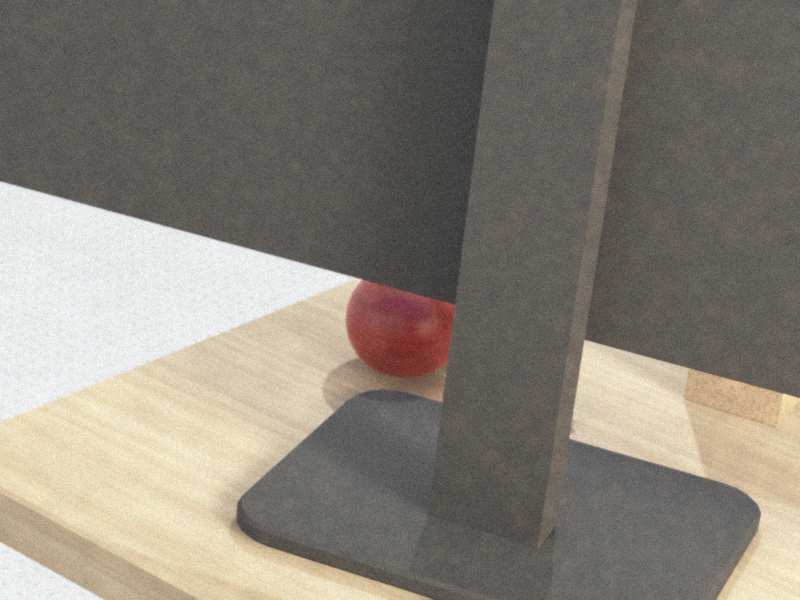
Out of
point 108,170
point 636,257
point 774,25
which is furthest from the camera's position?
point 108,170

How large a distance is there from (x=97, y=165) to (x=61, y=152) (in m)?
0.020

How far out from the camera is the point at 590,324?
100.9 centimetres

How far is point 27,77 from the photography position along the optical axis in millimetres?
1084

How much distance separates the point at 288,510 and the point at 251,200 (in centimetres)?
14.7

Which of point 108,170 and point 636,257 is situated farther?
point 108,170

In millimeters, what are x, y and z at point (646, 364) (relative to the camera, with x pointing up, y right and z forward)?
(-36, 138, 1250)

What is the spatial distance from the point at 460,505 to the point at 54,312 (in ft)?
5.525

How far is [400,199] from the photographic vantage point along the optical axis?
40.39 inches

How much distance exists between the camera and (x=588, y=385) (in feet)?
3.992

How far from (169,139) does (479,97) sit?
162 millimetres

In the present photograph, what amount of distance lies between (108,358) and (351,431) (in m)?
1.481

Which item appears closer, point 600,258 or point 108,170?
point 600,258

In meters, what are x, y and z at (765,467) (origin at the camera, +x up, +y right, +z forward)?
(-0.086, 0.188, 1.150)

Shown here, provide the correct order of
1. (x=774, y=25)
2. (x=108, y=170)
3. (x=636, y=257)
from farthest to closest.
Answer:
1. (x=108, y=170)
2. (x=636, y=257)
3. (x=774, y=25)

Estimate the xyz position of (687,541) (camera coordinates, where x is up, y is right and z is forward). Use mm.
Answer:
(-113, 135, 1049)

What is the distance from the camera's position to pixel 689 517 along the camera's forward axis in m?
1.071

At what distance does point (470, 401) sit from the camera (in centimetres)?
101.6

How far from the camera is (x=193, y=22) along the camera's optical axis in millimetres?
1038

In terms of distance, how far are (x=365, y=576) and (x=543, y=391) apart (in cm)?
11.6

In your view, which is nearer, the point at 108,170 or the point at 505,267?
the point at 505,267

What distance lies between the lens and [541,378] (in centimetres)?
99.8

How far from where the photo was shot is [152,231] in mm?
2920
